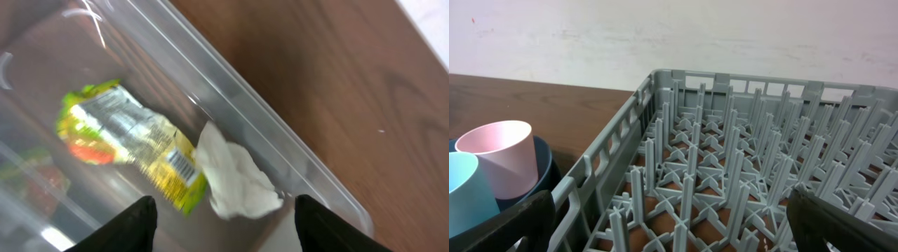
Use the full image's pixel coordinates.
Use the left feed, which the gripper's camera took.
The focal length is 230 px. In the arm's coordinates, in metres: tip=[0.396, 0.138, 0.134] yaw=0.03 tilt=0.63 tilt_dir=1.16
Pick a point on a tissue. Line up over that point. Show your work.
Tissue: pixel (235, 183)
Where the gripper would land: (188, 178)
Offset right in the image ≈ 0.045 m
Offset up in the image ≈ -0.005 m
Image right, in the arm's axes = (cos(yaw), sin(yaw)) = (cos(0.03), sin(0.03)) = (1.000, 0.030)
Image up, in the arm's axes = (-sin(yaw), cos(yaw)) = (-0.030, 1.000)
Move = offset right × image right + offset up × image up = 0.045 × (1.000, 0.030) + (-0.005) × (-0.030, 1.000) = (0.045, -0.004) m
New position = tip + move = (0.396, 0.138) + (0.045, -0.004) = (0.441, 0.134) m
Distance to move = √(0.045² + (-0.004)²) = 0.045 m
Lined up to begin with (within 0.02 m)? 0.045 ≥ 0.02, so no
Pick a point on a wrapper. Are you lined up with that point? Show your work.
Wrapper: pixel (126, 143)
Where the gripper would land: (188, 178)
Offset right in the image ≈ -0.049 m
Offset up in the image ≈ 0.028 m
Image right, in the arm's axes = (cos(yaw), sin(yaw)) = (cos(0.03), sin(0.03)) = (1.000, 0.030)
Image up, in the arm's axes = (-sin(yaw), cos(yaw)) = (-0.030, 1.000)
Move = offset right × image right + offset up × image up = -0.049 × (1.000, 0.030) + 0.028 × (-0.030, 1.000) = (-0.050, 0.027) m
New position = tip + move = (0.396, 0.138) + (-0.050, 0.027) = (0.346, 0.165) m
Distance to move = √((-0.050)² + 0.027²) = 0.057 m
Lined up (within 0.02 m)? 0.057 ≥ 0.02, so no
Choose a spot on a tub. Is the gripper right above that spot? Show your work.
Tub: pixel (266, 133)
Where the gripper would land: (188, 178)
Offset right in the image ≈ 0.053 m
Offset up in the image ≈ 0.037 m
Image right, in the arm's axes = (cos(yaw), sin(yaw)) = (cos(0.03), sin(0.03)) = (1.000, 0.030)
Image up, in the arm's axes = (-sin(yaw), cos(yaw)) = (-0.030, 1.000)
Move = offset right × image right + offset up × image up = 0.053 × (1.000, 0.030) + 0.037 × (-0.030, 1.000) = (0.052, 0.039) m
New position = tip + move = (0.396, 0.138) + (0.052, 0.039) = (0.448, 0.177) m
Distance to move = √(0.052² + 0.039²) = 0.065 m
Lined up (within 0.02 m)? 0.065 ≥ 0.02, so no
